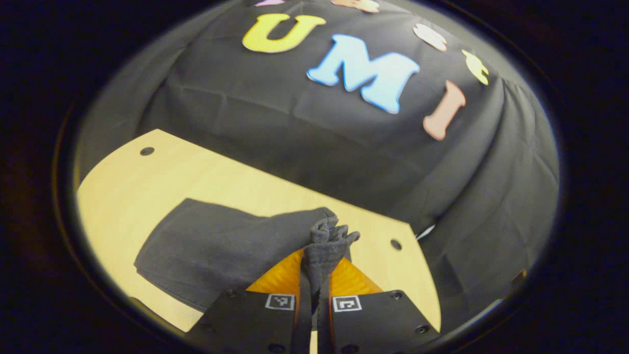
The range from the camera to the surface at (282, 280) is 3.0 inches.
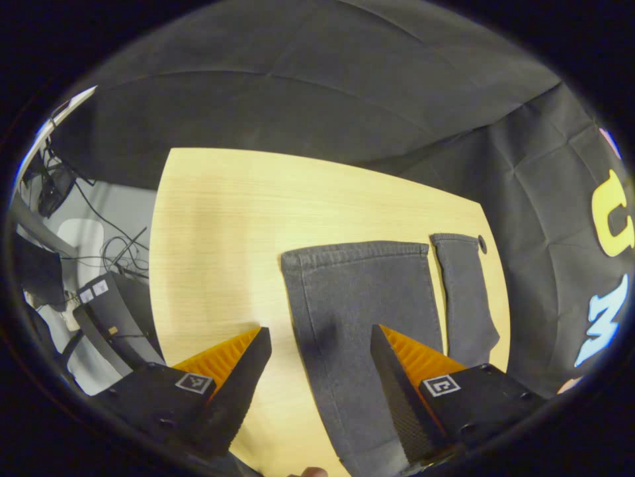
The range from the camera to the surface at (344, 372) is 6.9 inches.
